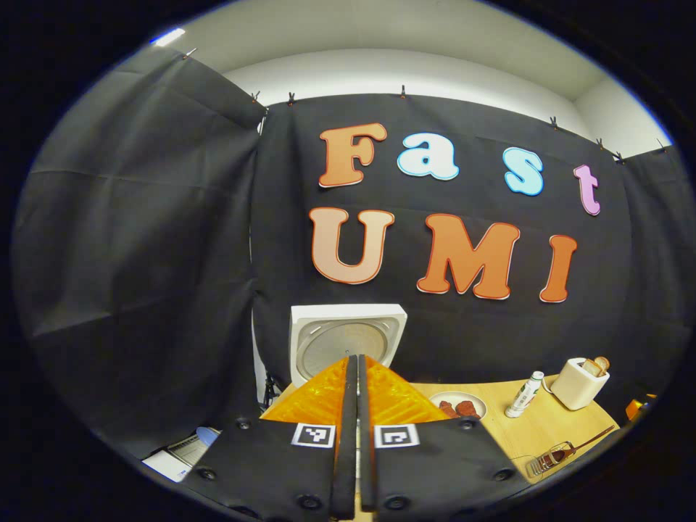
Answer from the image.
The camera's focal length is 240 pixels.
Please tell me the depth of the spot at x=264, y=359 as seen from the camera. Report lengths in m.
From where the picture was taken, the spot at x=264, y=359 is about 0.957 m away.
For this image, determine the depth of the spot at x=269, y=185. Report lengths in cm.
From where the picture was taken, the spot at x=269, y=185 is about 92.0 cm away.
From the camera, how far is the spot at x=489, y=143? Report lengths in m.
In camera coordinates, the spot at x=489, y=143 has a depth of 0.710 m.
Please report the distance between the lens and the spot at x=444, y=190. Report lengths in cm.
The distance between the lens and the spot at x=444, y=190 is 77.0 cm.
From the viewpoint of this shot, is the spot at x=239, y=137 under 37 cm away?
nope
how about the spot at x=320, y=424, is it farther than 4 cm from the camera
yep
